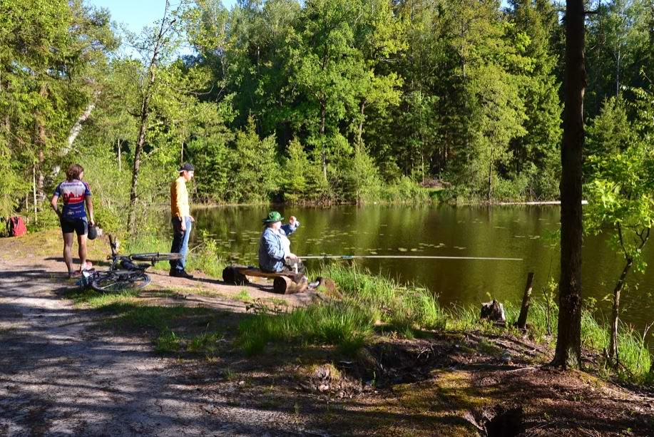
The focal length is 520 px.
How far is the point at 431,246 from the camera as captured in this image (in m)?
18.6

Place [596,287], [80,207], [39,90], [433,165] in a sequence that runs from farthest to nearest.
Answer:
[433,165] > [39,90] > [596,287] > [80,207]

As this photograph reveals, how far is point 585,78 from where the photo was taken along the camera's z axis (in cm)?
441

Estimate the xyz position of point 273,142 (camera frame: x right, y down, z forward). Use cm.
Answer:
(-433, -617, 4184)

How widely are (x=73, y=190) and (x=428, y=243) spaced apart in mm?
13707

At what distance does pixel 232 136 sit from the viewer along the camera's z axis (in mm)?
40500

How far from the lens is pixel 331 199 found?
39.0 meters

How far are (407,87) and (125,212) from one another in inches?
1557

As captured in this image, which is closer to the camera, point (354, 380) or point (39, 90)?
point (354, 380)

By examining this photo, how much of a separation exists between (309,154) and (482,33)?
18.7 m

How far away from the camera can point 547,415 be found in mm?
3812

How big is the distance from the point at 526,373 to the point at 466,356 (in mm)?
836

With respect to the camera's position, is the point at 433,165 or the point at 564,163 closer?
the point at 564,163

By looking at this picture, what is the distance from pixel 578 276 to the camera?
15.0 feet

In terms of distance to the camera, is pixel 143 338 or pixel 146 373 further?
pixel 143 338

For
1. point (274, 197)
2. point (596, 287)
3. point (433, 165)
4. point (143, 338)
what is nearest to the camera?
point (143, 338)

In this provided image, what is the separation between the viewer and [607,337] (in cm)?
773

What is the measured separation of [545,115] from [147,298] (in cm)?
4594

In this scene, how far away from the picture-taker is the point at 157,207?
1524 centimetres

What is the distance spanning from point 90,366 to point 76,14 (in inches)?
891

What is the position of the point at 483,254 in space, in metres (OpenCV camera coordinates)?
(5.16, 1.17, 17.00)

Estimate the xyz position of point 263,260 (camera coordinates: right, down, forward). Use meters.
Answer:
(-1.06, 0.70, 8.62)

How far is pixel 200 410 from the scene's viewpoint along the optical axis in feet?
12.5
